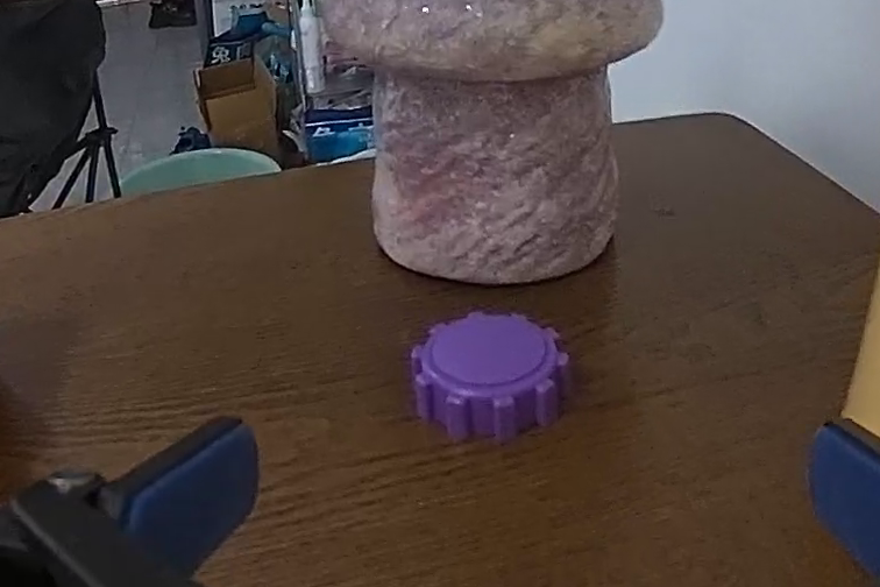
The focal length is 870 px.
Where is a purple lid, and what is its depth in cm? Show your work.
Pixel: (487, 376)
Edge pixels: (412, 372), (566, 380)
Span in the image = √((566 − 412)² + (380 − 372)²) = 154 px
Physical span ≈ 5.2 cm
Distance from the camera = focal length × physical span ÷ span in the image = 870 × 5.2 ÷ 154 = 29.4 cm
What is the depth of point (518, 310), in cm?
35.0
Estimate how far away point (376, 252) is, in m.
0.389
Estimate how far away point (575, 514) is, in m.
0.251
